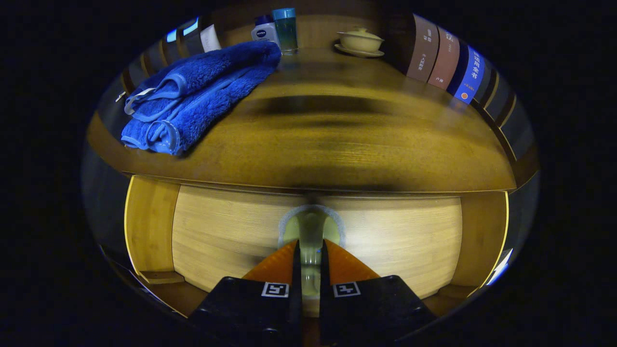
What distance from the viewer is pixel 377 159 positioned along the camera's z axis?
0.084m

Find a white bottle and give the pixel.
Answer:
[264,32]

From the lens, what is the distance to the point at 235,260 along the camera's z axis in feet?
0.538

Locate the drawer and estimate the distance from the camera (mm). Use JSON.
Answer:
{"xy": [231, 231], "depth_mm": 178}

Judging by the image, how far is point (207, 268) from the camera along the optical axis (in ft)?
0.517

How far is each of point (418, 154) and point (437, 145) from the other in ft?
0.088

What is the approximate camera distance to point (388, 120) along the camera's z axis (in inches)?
3.87

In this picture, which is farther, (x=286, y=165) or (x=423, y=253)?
(x=423, y=253)

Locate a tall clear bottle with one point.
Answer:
(286,30)

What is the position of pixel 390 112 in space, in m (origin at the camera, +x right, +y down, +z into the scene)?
(0.061, -0.061, 0.103)

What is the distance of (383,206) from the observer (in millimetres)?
180

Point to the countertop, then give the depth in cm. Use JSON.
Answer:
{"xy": [337, 144], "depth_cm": 9.0}

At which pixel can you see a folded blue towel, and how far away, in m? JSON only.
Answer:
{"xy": [202, 94], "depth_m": 0.084}

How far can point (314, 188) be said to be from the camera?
0.079 meters

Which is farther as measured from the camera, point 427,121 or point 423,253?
point 423,253

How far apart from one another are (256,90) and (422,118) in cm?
15.6

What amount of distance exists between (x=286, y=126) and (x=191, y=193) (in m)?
0.215

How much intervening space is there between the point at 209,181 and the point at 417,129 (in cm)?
15.1

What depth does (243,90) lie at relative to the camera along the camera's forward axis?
11.2cm

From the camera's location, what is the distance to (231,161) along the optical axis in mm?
89

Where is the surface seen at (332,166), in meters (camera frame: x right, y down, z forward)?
(0.011, -0.008, 0.084)

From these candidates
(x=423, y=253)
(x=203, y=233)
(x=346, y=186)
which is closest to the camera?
(x=346, y=186)

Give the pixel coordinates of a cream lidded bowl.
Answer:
[360,41]
